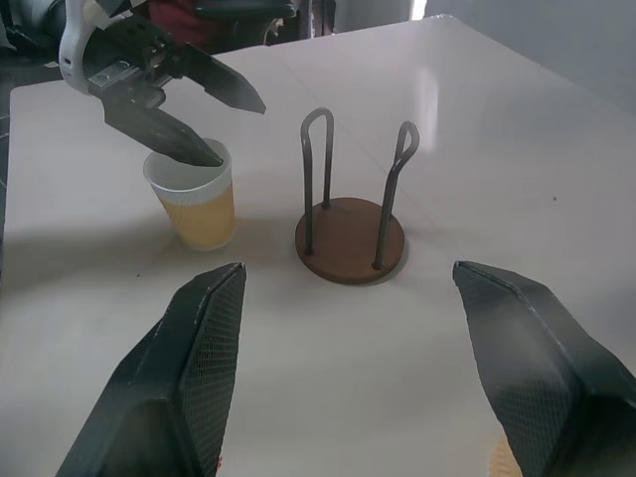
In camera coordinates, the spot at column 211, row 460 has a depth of 7.1 cm.
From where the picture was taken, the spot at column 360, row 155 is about 47.7 cm away.
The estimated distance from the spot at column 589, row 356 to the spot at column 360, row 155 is 43.2 cm.
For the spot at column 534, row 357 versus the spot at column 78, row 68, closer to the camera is the spot at column 534, row 357.
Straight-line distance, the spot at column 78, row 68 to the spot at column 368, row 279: 26.7 cm.
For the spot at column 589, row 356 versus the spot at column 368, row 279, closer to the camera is the spot at column 589, row 356.
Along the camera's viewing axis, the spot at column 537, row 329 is 6.8 cm out.
